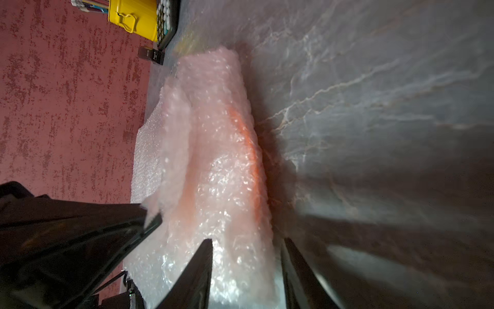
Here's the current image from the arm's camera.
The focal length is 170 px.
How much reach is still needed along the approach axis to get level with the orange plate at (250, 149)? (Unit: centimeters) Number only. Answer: 4.3
